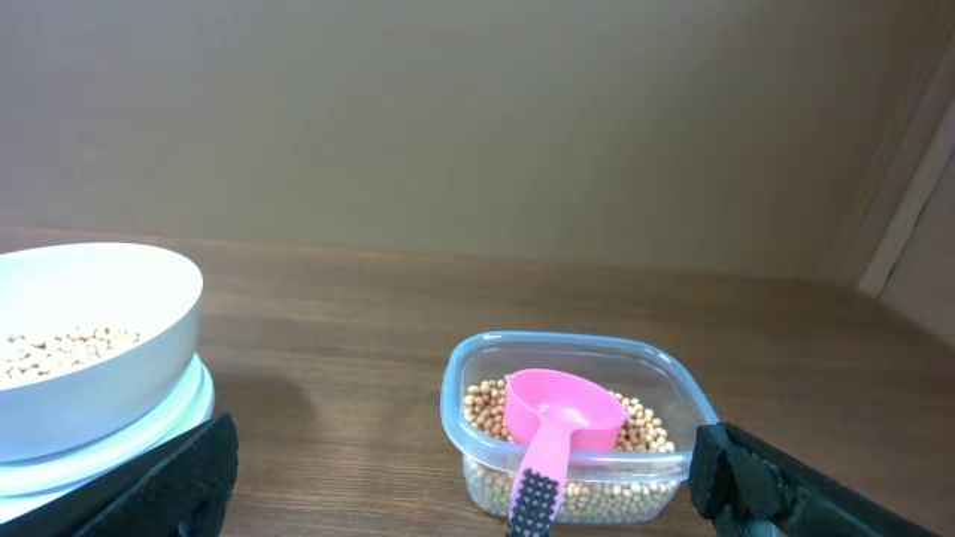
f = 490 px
which way to nudge the arm for the scoop @ (585, 410), left or right right
In which lateral direction, left or right, does the white bowl @ (100, 284) sit relative to the gripper? left
Distance from the jaw tips to the scoop @ (585, 410) along the approach axis, in inches? 7.0
Distance from the jaw tips to the white bowl @ (100, 284) along the approach axis, in inches? 9.4
